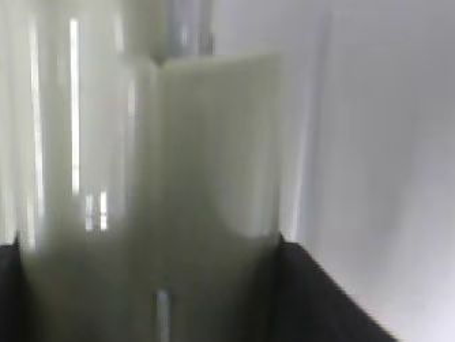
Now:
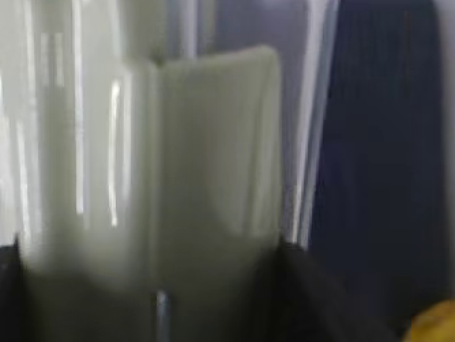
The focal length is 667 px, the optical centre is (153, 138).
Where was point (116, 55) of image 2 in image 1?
moved
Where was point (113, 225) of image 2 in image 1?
moved
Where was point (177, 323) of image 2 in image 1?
moved
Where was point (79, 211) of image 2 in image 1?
moved
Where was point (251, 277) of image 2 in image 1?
on the gripper
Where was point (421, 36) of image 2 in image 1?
out of view
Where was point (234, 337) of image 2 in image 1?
on the gripper
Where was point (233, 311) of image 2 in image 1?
on the gripper
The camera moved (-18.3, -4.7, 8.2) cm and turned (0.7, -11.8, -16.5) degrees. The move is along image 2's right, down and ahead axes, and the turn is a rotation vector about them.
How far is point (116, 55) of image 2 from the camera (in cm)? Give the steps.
Match in image 1: it moved, so can't triangulate
Depth by eye: about 8.3 cm
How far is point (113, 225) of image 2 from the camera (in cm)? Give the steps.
Match in image 1: it moved, so can't triangulate
Depth by eye: about 8.8 cm
